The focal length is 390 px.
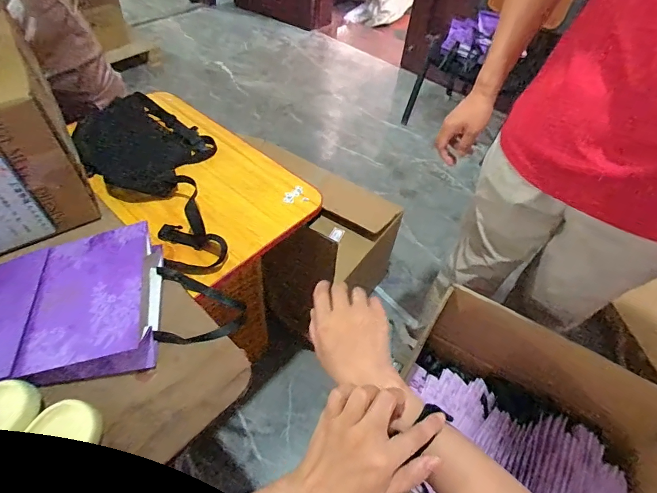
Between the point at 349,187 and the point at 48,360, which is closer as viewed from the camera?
the point at 48,360

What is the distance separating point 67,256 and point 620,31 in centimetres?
81.4

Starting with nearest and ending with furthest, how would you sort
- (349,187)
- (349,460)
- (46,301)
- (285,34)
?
(349,460) → (46,301) → (349,187) → (285,34)

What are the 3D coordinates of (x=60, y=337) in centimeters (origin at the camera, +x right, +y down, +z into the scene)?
(-34.8, 11.7, 49.2)

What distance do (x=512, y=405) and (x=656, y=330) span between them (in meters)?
0.559

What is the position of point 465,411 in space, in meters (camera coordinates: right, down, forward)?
(0.286, 0.347, 0.842)

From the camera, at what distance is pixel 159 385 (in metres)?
0.507

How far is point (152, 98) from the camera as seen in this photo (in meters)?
0.891

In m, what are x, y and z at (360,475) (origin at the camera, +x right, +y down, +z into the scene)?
(0.025, 0.188, 0.324)

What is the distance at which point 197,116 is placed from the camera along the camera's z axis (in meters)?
0.883

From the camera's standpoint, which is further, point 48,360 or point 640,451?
point 640,451

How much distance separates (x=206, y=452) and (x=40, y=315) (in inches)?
26.25

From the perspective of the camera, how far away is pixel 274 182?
791 millimetres

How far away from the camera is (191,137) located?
83.6 cm

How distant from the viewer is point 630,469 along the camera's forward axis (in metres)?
0.748

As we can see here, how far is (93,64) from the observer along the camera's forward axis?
3.042ft

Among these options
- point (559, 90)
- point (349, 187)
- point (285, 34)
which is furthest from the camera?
point (285, 34)

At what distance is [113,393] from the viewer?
1.619 ft

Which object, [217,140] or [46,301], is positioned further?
[217,140]

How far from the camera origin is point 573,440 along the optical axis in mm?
787

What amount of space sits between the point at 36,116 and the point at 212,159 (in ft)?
1.124

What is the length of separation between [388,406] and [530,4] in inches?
25.00

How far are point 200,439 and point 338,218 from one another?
2.306ft
